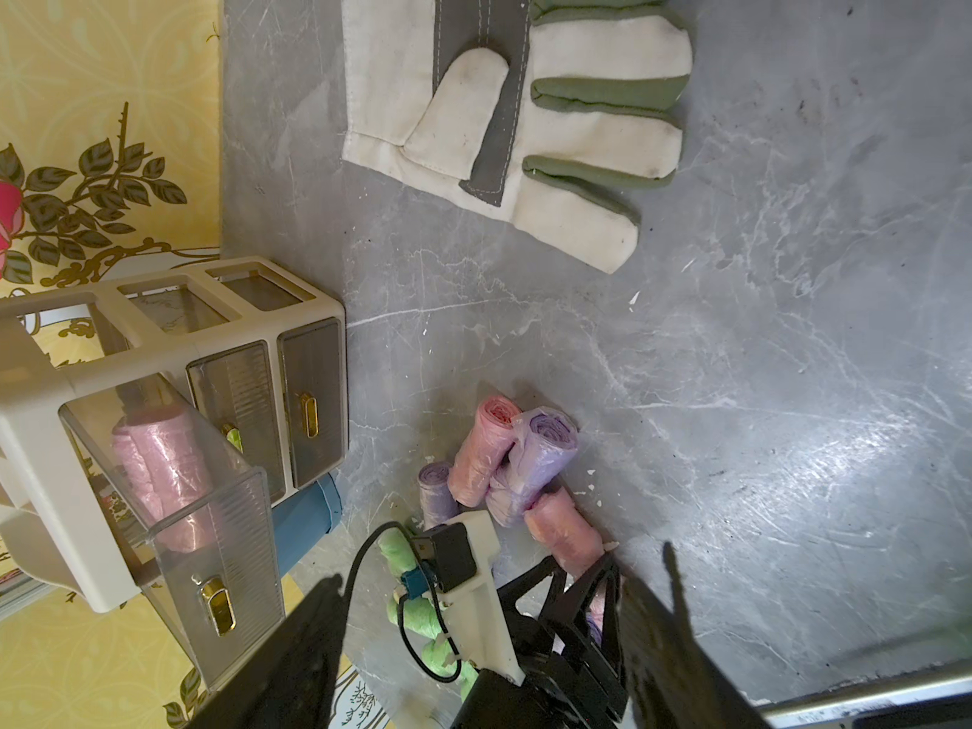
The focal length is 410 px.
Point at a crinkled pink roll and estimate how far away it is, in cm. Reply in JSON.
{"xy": [488, 441], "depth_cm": 31.9}
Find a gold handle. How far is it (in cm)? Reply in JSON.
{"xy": [307, 398], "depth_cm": 42.2}
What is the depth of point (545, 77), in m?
0.231
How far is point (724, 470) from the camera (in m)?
0.252
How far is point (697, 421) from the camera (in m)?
0.253
